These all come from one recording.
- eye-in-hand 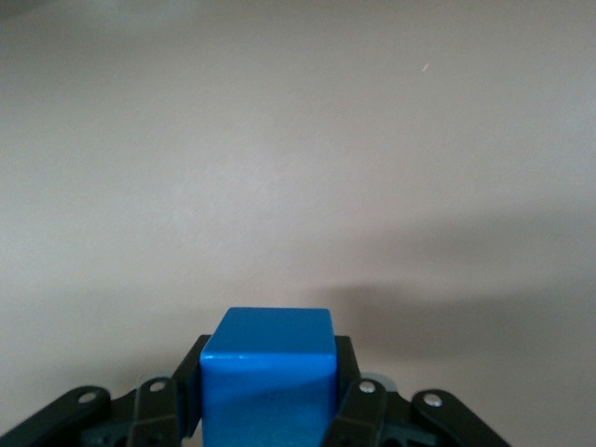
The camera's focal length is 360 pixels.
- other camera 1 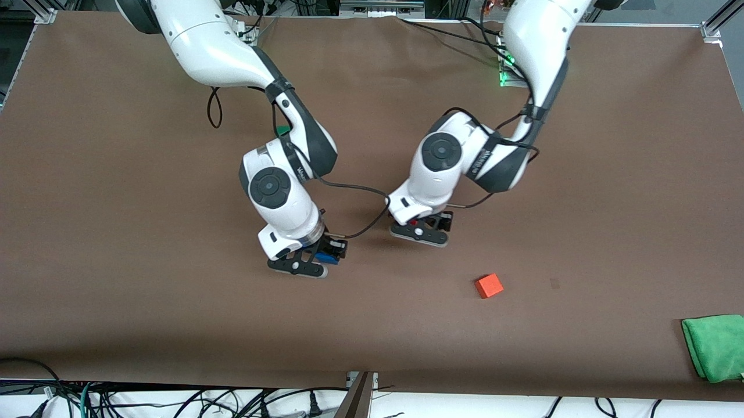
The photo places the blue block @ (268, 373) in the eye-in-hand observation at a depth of 11.9 centimeters.
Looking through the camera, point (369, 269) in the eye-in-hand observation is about 26.7 centimeters away.
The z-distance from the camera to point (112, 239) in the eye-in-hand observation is 30.0 centimeters.
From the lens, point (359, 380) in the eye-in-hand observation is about 11.7 centimeters away.
